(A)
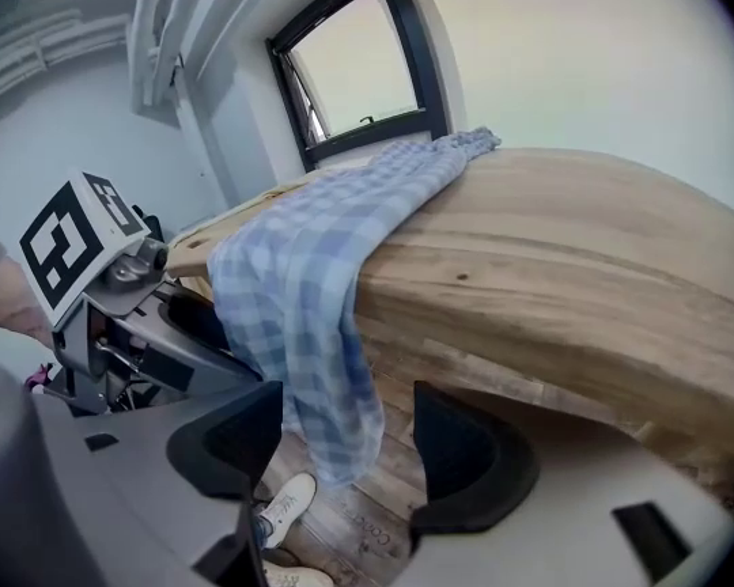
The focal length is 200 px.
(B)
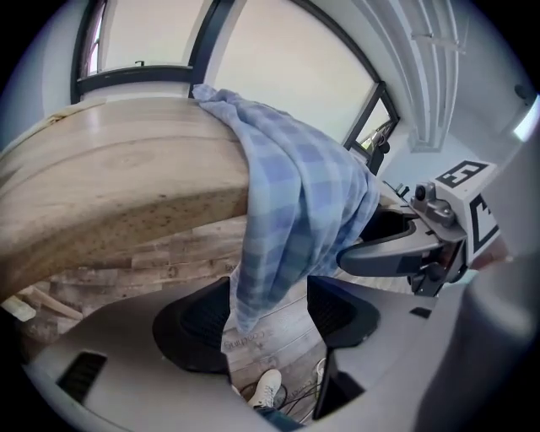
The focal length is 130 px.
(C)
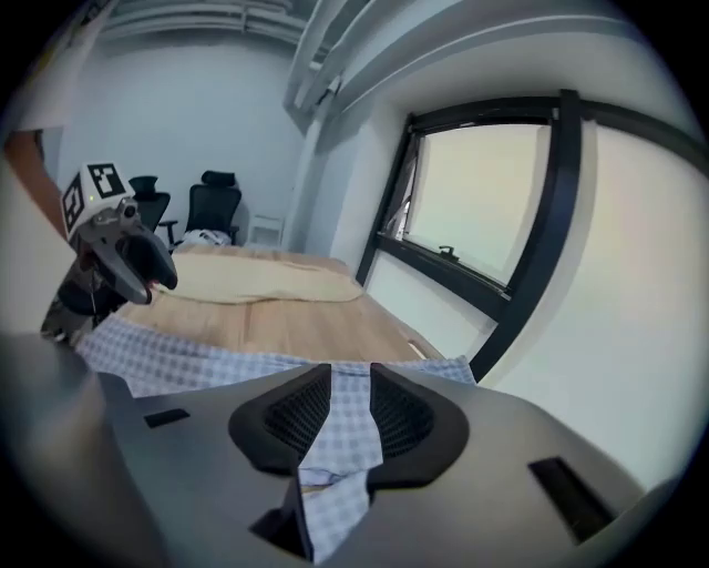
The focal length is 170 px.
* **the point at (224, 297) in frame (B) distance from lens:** 6.2 cm
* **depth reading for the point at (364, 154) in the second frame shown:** 168.6 cm
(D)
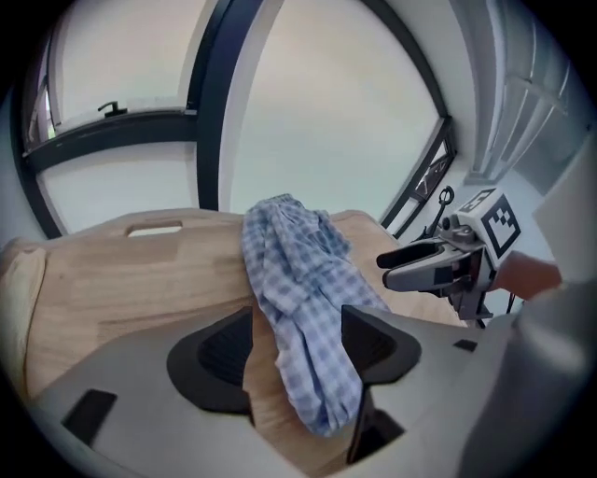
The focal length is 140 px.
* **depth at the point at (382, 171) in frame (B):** 177.5 cm
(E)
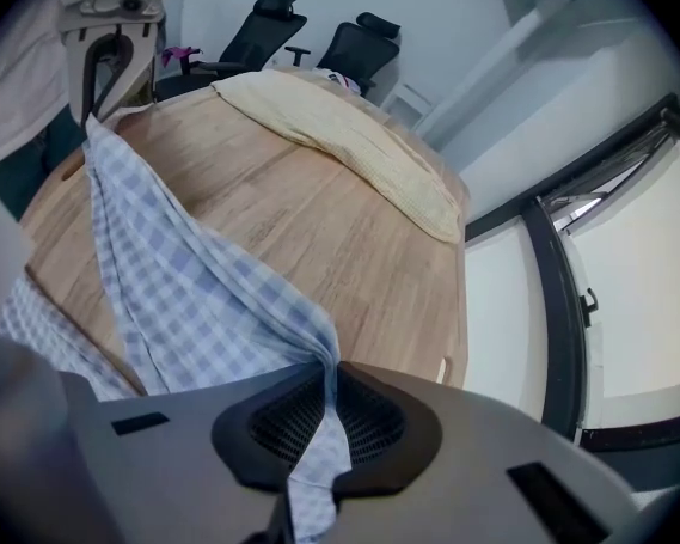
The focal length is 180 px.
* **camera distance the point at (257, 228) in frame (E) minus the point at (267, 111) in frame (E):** -6.2 cm
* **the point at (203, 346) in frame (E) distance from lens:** 11.7 cm
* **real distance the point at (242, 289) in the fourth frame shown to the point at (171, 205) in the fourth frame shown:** 59.6 cm
